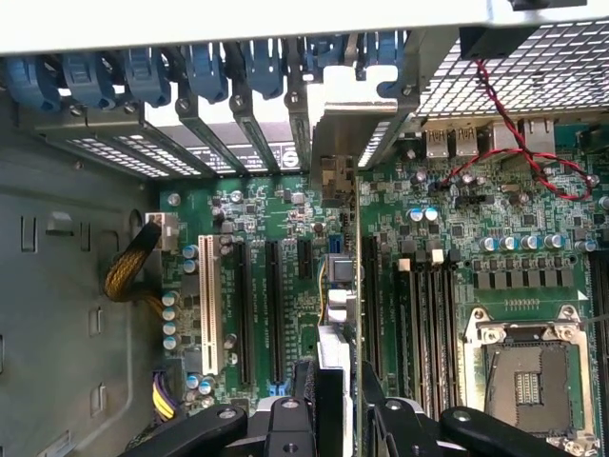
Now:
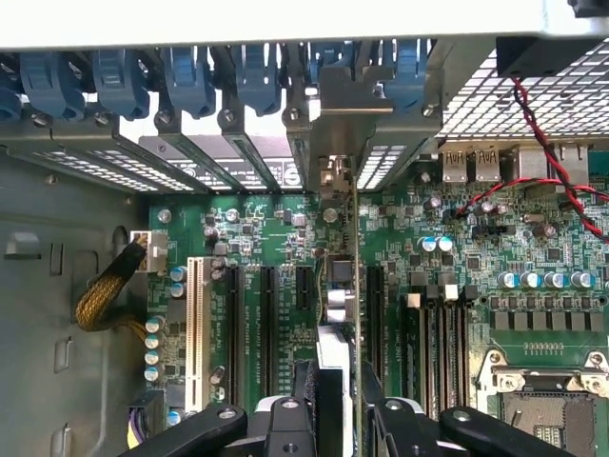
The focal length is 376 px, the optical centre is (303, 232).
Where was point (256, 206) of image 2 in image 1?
[258, 187]
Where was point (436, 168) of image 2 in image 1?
[420, 145]
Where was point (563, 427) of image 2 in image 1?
[540, 373]
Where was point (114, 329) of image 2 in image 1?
[134, 303]
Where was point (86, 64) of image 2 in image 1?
[115, 60]
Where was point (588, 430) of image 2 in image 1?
[561, 374]
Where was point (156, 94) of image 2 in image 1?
[176, 84]
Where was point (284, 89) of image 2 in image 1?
[285, 75]
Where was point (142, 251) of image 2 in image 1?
[158, 230]
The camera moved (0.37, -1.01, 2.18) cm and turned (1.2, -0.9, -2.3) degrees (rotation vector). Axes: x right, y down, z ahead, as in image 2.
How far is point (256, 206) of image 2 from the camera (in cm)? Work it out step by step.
Same point in image 1: (258, 187)
Lens distortion: small
Without the rotation = (258, 187) rotated by (-1.2, 0.9, 2.3) degrees = (266, 193)
Disparity in y = 193 - 206 = -13 px
Pixels from centre = 193 - 232 = -39 px
Depth = (focal length * move down - pixels from centre * move ahead) / disparity = (376 * (-1.01) - (-39) * 2.18) / (-13) = (-379.76 - (-85.02)) / (-13) = -294.74 / (-13) = 22.7 cm
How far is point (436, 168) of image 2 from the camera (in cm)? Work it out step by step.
Same point in image 1: (420, 145)
Lens distortion: small
Without the rotation = (420, 145) rotated by (-1.2, 0.9, 2.3) degrees = (429, 158)
Disparity in y = 158 - 168 = -10 px
Pixels from centre = 158 - 232 = -74 px
Depth = (focal length * move down - pixels from centre * move ahead) / disparity = (376 * (-1.01) - (-74) * 2.18) / (-10) = (-379.76 - (-161.32)) / (-10) = -218.44 / (-10) = 21.8 cm
